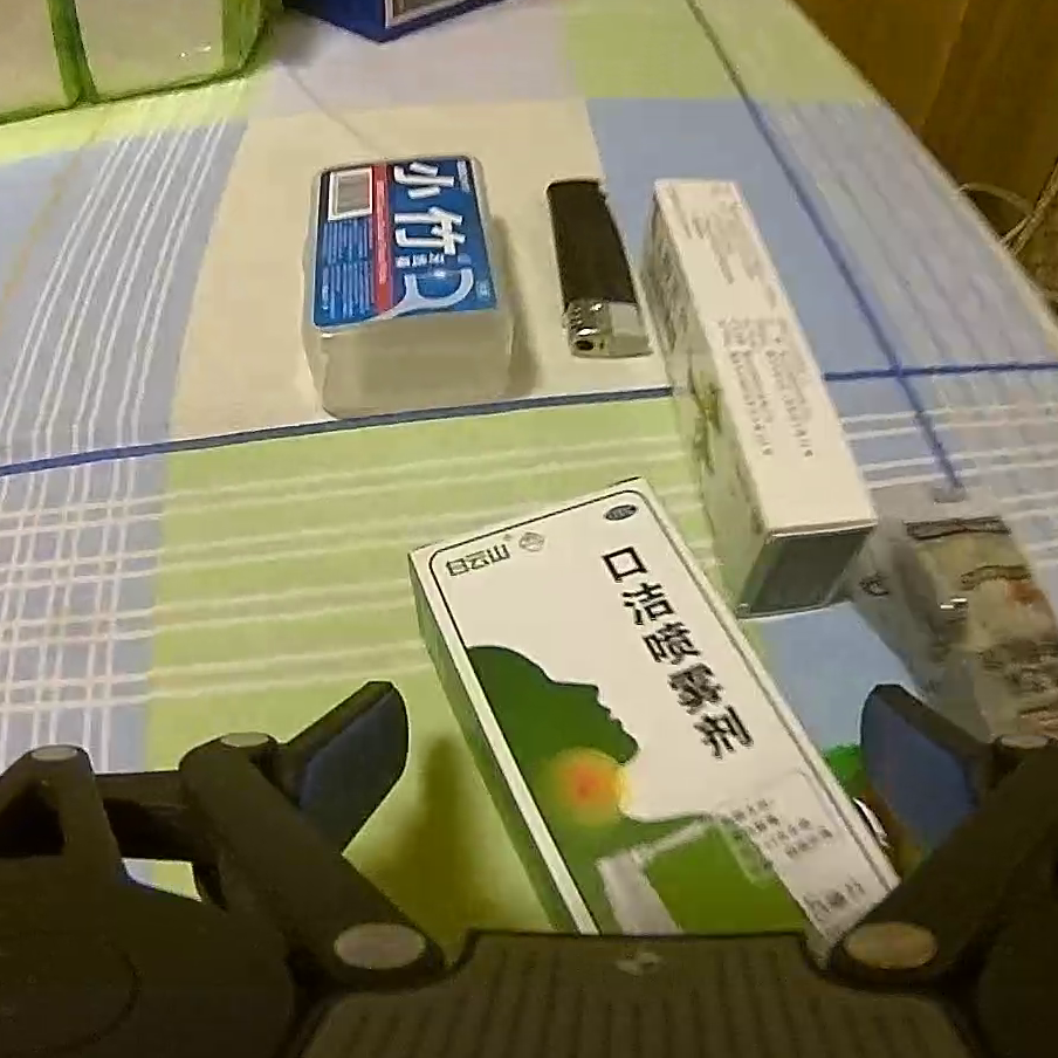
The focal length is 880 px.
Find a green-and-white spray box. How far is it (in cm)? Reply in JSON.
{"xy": [650, 714], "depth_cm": 16.0}
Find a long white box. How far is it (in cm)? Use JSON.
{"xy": [755, 398], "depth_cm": 20.4}
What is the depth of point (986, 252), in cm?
32.6
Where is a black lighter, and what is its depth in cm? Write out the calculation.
Position in the image: (597, 281)
Edge pixels: (558, 279), (627, 261)
Apparent span = sqrt((627 - 558)**2 + (279 - 261)**2) = 71 px
True span ~ 2.3 cm
Depth = focal length * true span / apparent span = 880 * 2.3 / 71 = 28.5 cm
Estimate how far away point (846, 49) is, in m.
0.67
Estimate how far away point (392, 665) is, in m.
0.19
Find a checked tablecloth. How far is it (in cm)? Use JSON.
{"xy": [18, 468], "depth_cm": 20.7}
